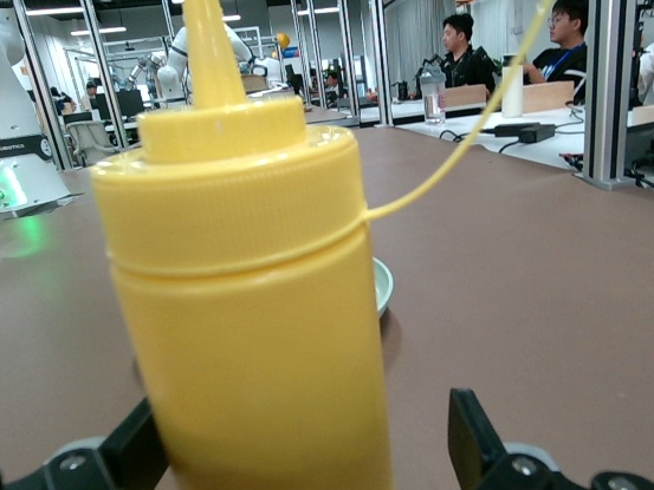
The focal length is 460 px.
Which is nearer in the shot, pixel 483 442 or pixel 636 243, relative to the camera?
pixel 483 442

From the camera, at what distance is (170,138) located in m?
0.090

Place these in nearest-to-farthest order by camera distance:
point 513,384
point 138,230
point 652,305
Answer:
point 138,230
point 513,384
point 652,305

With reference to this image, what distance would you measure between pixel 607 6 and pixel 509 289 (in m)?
0.427

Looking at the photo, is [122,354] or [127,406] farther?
[122,354]

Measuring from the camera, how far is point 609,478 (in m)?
0.097

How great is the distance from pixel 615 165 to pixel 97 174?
0.685 meters

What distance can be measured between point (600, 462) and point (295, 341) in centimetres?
18.2

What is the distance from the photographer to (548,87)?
162.9 centimetres

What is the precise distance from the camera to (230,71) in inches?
3.90

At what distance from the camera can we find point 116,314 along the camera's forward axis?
1.391 ft

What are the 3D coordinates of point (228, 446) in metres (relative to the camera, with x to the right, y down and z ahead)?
(-0.022, 0.046, 0.106)

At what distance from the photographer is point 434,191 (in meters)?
0.699

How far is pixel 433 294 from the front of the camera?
1.236 ft

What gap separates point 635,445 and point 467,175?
61.9 cm

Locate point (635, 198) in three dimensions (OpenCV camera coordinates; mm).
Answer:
(382, -57, 543)

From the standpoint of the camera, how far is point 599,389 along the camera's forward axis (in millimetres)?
243

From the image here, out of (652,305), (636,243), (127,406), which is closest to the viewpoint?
(127,406)

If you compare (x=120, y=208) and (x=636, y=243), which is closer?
(x=120, y=208)

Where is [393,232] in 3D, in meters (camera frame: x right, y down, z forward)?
(0.079, -0.016, 0.545)

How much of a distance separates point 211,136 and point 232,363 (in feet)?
0.152

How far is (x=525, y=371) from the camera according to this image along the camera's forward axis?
267 mm

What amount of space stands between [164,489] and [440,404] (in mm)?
145
